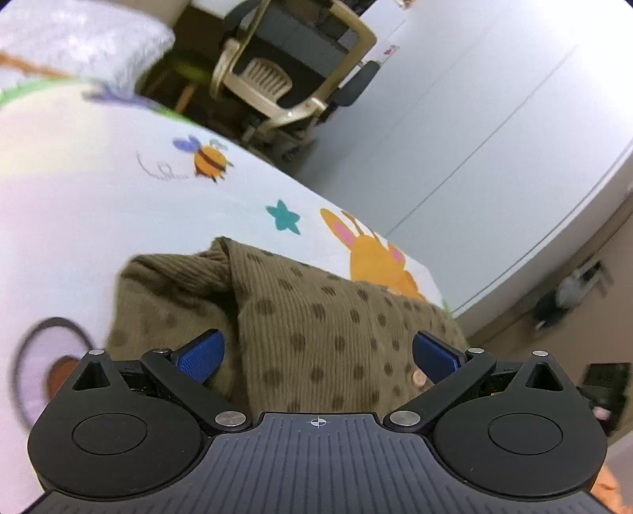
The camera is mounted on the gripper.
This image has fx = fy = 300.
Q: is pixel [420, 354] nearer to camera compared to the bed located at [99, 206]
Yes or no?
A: Yes.
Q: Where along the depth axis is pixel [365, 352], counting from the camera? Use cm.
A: 18.1 cm.
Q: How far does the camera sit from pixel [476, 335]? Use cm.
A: 125.6 cm.
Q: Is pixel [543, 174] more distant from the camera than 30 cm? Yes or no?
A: Yes.
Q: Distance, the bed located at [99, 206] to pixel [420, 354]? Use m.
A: 0.221 m.
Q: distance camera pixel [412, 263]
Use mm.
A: 497 mm.
